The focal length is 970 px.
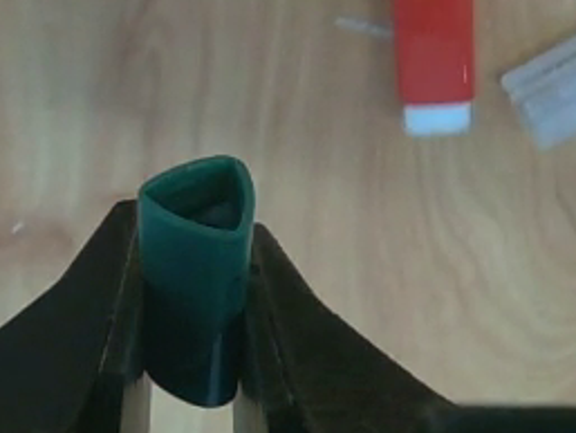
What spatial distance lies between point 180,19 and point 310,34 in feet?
0.08

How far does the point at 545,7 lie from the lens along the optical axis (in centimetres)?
16.6

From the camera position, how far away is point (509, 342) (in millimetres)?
216

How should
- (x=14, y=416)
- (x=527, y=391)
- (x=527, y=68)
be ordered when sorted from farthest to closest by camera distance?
(x=527, y=391) → (x=527, y=68) → (x=14, y=416)

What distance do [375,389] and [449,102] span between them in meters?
0.09

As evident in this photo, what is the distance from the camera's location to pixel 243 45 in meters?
0.17

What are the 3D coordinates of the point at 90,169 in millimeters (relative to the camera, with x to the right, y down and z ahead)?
(-41, -10, 195)

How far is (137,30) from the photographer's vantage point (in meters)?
0.17

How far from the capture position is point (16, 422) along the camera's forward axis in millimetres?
72

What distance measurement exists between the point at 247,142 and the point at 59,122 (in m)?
0.04

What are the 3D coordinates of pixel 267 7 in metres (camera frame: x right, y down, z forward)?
(-0.004, -0.037, 0.170)

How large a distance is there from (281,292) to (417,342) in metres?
0.11

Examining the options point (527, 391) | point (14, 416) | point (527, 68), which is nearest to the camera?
point (14, 416)

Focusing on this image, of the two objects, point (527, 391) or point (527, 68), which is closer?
point (527, 68)

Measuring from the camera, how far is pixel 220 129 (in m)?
0.19

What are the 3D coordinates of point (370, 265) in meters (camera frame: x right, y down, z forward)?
(0.017, 0.010, 0.206)

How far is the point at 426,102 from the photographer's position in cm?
16.7

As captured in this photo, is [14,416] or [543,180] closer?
[14,416]

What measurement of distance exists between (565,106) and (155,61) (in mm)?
73

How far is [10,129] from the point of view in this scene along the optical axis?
0.19m

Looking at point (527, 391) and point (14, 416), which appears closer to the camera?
point (14, 416)

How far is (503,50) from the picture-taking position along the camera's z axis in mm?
172

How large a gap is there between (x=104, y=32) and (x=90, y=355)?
0.10 meters
